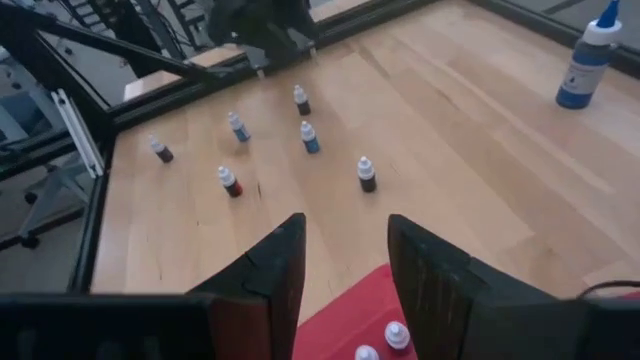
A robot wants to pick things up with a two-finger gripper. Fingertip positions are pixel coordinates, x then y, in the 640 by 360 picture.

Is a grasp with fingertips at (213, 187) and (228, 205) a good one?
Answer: No

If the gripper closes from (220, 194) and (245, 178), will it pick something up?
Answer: Yes

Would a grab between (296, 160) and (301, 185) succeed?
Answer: No

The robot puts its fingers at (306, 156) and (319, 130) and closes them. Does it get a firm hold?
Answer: Yes

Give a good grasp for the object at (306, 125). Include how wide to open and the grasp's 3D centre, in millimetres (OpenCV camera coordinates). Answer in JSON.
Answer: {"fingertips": [[297, 148], [324, 138]], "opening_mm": 38, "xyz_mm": [-11, -49, 440]}

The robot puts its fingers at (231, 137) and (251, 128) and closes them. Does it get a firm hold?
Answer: Yes

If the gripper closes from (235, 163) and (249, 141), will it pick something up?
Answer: No

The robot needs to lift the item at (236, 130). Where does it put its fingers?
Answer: [[230, 138], [252, 126]]

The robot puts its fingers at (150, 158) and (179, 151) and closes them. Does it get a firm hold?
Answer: Yes

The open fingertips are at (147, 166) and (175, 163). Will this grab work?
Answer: No

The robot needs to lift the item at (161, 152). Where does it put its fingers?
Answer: [[147, 164], [181, 143]]

